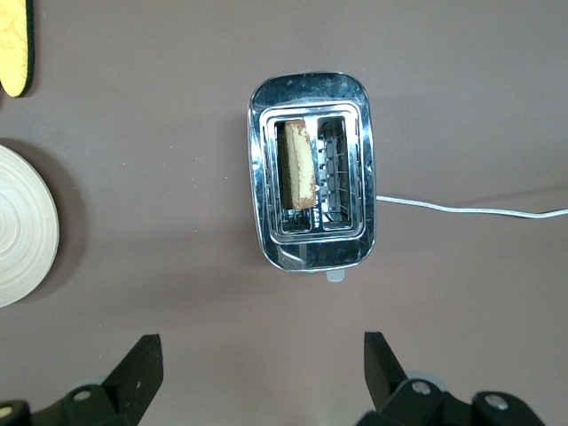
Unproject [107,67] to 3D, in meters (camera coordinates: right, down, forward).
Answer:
(-0.303, -0.251, 0.578)

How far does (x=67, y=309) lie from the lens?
2.084 feet

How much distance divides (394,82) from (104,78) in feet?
1.620

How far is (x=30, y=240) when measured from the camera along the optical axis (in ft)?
1.955

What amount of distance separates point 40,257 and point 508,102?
0.854 m

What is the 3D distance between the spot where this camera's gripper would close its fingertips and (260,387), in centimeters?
56.2

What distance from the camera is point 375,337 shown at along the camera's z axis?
13.8cm

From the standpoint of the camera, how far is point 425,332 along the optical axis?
638 millimetres

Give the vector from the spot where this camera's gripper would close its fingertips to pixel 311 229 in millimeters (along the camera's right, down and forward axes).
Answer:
(42, -41, 270)

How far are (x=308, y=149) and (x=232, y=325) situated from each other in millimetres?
401

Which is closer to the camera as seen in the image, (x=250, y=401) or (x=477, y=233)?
(x=477, y=233)

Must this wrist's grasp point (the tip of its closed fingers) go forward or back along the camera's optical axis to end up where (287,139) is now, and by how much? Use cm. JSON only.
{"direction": "forward", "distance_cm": 24.2}

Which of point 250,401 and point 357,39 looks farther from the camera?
point 250,401

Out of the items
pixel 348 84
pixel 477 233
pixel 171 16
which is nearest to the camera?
pixel 348 84

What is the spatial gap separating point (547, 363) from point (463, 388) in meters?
0.162

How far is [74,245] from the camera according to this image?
0.620m

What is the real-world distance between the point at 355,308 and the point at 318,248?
0.254m

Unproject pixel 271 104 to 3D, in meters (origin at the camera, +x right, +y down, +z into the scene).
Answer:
(-0.018, -0.132, 0.411)

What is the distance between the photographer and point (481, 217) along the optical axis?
0.609 meters

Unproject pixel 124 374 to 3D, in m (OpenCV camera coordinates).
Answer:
(-0.055, 0.055, 0.116)

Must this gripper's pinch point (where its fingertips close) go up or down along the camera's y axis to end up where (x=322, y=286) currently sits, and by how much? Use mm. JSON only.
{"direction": "down", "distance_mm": 71}

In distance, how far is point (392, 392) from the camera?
11.2 centimetres

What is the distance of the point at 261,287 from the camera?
0.628m

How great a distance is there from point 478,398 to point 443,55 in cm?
60.9

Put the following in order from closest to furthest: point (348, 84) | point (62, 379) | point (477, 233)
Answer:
point (348, 84) < point (477, 233) < point (62, 379)

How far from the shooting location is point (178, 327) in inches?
25.15

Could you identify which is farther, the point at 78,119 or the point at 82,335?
the point at 82,335
